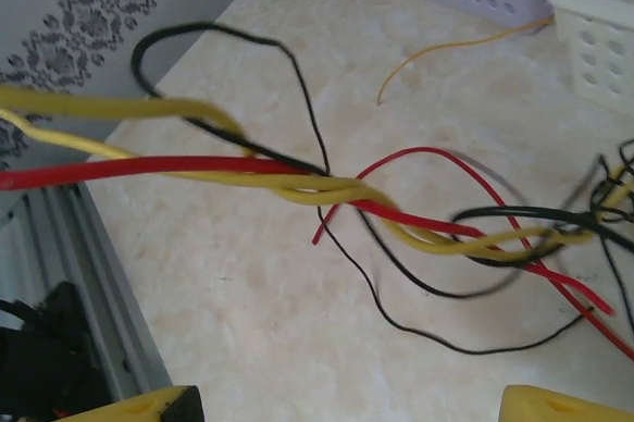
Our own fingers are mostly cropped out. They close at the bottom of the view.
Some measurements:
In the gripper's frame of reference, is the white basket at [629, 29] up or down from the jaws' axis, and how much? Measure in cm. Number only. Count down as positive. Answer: -7.7
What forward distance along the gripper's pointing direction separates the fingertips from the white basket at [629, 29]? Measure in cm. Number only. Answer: 12.5
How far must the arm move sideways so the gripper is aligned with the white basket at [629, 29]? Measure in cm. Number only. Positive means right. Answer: +11.5
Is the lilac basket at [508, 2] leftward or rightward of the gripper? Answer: right
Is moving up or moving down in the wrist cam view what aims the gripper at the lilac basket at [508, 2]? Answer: up
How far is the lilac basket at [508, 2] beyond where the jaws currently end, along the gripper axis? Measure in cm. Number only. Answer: 24.3
